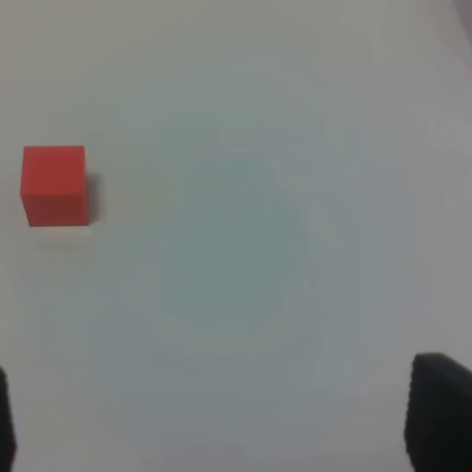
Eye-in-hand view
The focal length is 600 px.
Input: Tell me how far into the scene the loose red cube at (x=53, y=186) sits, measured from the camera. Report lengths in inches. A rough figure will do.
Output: Depth: 15 inches.
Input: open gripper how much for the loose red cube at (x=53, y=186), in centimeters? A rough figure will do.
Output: The loose red cube at (x=53, y=186): about 4 centimeters.
